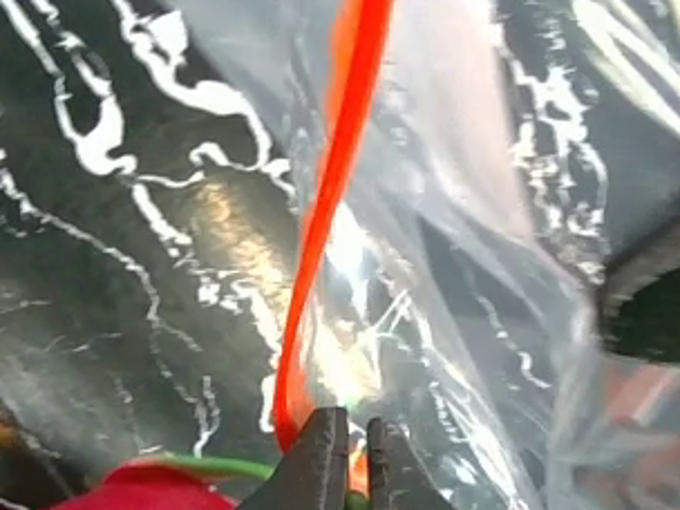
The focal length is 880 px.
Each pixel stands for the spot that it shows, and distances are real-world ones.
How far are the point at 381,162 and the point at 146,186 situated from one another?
0.310 ft

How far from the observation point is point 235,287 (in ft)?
1.01

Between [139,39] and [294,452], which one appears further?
[139,39]

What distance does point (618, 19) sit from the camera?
0.43m

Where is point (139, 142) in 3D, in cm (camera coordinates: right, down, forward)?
(-6.7, -3.7, 30.0)

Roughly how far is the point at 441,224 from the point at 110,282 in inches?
5.29

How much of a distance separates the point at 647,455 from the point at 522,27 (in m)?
0.20

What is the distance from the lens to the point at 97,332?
28.0 centimetres

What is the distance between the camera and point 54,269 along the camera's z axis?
278mm

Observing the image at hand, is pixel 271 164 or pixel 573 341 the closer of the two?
pixel 271 164

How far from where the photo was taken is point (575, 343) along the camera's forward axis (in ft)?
1.24

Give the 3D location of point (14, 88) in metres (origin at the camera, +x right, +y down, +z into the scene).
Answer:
(-0.102, -0.052, 0.284)

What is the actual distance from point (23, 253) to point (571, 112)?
252 millimetres

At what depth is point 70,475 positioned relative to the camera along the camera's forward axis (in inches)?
10.50

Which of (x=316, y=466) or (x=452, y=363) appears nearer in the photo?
(x=316, y=466)

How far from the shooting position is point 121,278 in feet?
0.94

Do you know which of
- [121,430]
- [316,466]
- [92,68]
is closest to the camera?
[316,466]

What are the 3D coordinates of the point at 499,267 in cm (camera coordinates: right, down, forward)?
(6.7, 0.5, 36.4)

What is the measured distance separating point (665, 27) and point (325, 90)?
214mm

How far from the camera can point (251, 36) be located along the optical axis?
0.33m

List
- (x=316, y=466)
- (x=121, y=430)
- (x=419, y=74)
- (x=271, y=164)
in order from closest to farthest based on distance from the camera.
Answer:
(x=316, y=466) < (x=121, y=430) < (x=271, y=164) < (x=419, y=74)

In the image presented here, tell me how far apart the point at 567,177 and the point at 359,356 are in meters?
0.14

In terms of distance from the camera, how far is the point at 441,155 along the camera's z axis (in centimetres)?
35.9
